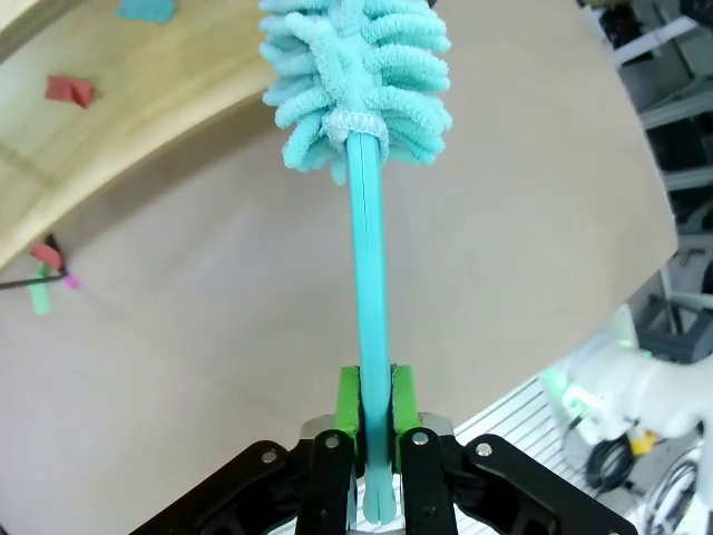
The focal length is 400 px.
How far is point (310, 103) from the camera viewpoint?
11.0cm

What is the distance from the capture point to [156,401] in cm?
40.2

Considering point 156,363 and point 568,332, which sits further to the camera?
point 568,332

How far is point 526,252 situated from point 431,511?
0.445 metres

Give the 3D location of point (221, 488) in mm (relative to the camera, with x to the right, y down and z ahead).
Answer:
(-35, 53, 87)

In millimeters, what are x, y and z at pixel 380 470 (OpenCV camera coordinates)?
(6, 65, 123)

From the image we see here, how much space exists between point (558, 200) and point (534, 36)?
23.7 centimetres

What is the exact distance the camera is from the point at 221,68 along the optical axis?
0.805 ft

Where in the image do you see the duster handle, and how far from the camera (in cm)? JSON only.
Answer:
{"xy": [370, 289], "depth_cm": 11.7}

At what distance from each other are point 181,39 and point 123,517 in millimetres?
547

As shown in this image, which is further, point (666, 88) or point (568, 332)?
point (666, 88)

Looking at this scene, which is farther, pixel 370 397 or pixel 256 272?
pixel 256 272

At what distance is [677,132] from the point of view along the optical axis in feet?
4.387

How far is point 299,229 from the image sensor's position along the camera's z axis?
42.3 centimetres

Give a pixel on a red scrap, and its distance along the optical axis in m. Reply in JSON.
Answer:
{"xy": [68, 89], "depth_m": 0.222}

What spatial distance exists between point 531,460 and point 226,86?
27.4 cm

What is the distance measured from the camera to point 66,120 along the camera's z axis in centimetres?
22.5

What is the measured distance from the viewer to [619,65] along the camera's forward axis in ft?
4.961

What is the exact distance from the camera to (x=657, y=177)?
20.43 inches

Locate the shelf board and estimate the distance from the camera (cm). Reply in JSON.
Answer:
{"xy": [124, 106], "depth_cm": 23.4}
